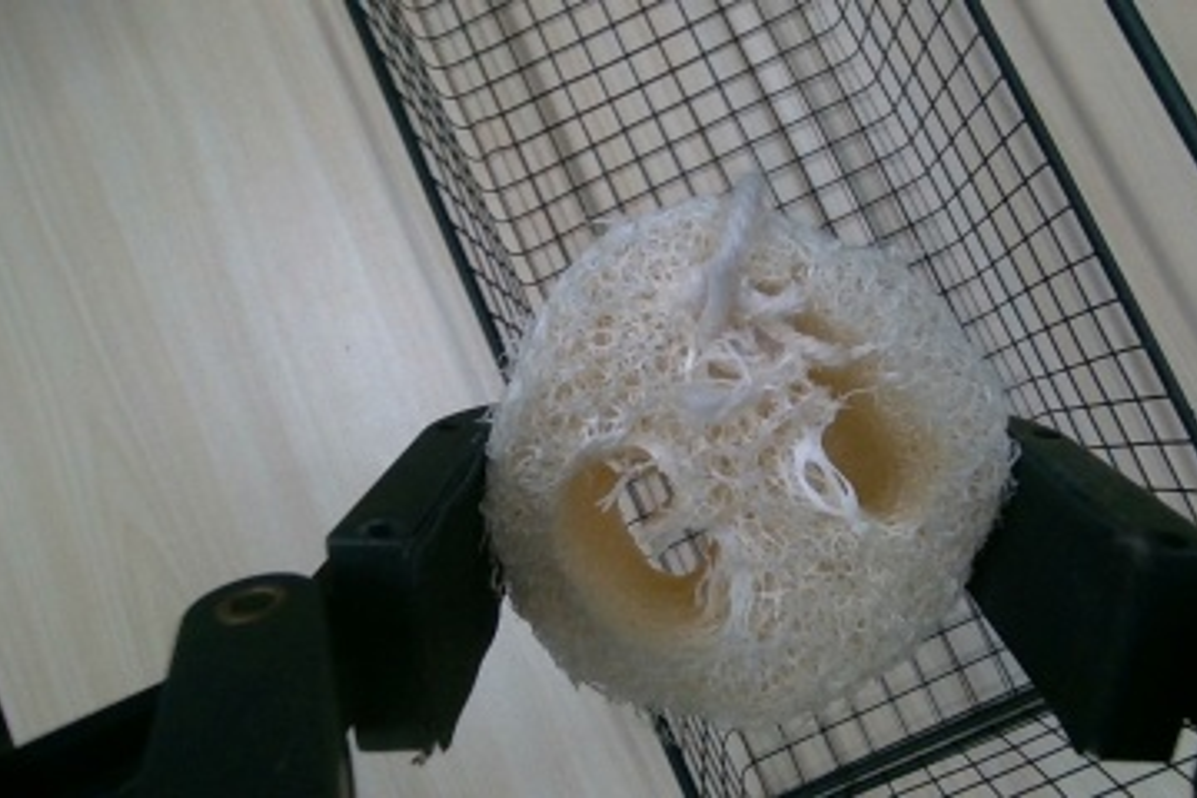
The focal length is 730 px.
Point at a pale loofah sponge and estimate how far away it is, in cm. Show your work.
Pixel: (749, 374)
Edges: (619, 695), (859, 250)
Span in the image = sqrt((859 - 619)^2 + (695 - 250)^2) = 506 px
Real span ≈ 5.2 cm
Depth = focal length * real span / span in the image = 730 * 5.2 / 506 = 7.5 cm
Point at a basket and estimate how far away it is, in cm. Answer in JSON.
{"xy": [590, 108], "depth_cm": 26.6}
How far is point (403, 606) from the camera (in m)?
0.066
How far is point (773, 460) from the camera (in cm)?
6.9
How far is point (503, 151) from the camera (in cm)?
26.8
